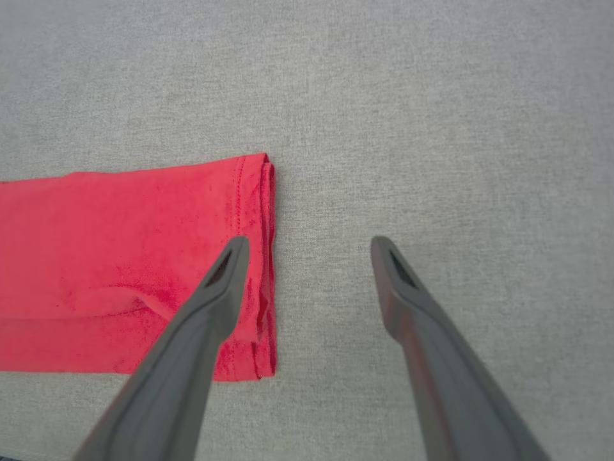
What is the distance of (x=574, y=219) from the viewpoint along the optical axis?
0.178 meters

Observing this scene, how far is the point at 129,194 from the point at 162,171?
2.7 centimetres

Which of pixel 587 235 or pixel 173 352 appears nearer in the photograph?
pixel 173 352

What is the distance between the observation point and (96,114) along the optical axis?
0.248 m

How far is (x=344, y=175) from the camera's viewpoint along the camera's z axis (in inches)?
7.99

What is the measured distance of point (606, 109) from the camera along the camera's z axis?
191 millimetres

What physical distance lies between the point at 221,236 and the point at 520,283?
6.91 inches

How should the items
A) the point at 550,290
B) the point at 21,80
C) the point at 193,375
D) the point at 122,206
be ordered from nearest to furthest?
the point at 193,375 → the point at 550,290 → the point at 122,206 → the point at 21,80

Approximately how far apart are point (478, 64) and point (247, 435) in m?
0.280

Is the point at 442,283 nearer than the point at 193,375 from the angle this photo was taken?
No

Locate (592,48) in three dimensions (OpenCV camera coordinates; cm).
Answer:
(19.4, -12.3, 20.3)

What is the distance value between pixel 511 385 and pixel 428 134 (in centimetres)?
15.4

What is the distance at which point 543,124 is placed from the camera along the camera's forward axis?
0.635 feet

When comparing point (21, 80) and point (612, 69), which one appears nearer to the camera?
point (612, 69)

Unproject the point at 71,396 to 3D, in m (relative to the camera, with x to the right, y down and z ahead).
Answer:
(-0.161, 0.113, 0.210)

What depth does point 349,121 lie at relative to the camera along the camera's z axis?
0.211 metres

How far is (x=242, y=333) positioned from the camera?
0.177 m

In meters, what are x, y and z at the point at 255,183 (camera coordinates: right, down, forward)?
(-0.031, -0.029, 0.190)

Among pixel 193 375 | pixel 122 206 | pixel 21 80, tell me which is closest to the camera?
pixel 193 375

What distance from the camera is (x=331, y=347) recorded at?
187mm

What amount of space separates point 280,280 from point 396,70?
16.4 centimetres

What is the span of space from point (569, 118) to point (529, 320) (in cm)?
12.8

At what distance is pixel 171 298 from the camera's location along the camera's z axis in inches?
7.68
